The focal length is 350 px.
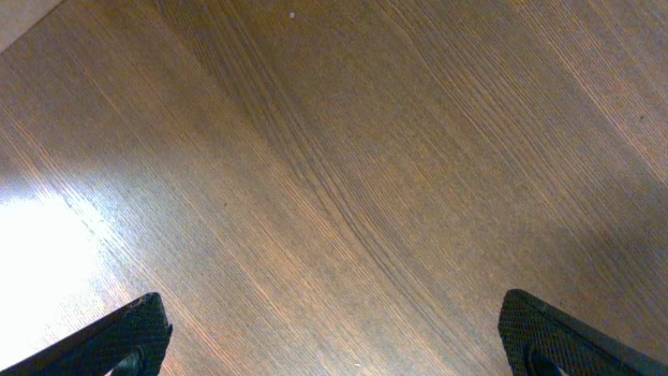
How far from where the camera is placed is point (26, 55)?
0.36 m

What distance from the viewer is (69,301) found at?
35.9cm

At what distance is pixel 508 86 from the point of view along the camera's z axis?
0.34 metres

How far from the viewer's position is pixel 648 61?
1.098 ft

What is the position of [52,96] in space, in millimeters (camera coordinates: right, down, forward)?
(-291, -95, 359)

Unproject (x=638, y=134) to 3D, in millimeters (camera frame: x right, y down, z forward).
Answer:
(300, -52, 335)

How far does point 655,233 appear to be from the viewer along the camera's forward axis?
0.34 m

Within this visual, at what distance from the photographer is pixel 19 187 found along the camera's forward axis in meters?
0.36

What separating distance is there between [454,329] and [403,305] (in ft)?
0.18

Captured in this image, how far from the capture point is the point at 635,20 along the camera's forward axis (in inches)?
13.20

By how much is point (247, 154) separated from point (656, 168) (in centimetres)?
40.5

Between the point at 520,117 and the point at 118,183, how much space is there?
41.0cm

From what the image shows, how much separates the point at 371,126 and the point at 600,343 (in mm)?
296

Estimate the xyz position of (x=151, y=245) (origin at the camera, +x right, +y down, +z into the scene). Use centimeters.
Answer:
(-18.5, 5.8, 35.5)

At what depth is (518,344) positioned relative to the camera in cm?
8.7

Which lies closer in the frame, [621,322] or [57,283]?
[621,322]

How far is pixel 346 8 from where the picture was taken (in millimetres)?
347

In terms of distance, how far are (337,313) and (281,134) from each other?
186mm

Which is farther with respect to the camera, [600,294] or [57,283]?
[57,283]

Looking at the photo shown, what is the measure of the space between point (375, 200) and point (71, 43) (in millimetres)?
352
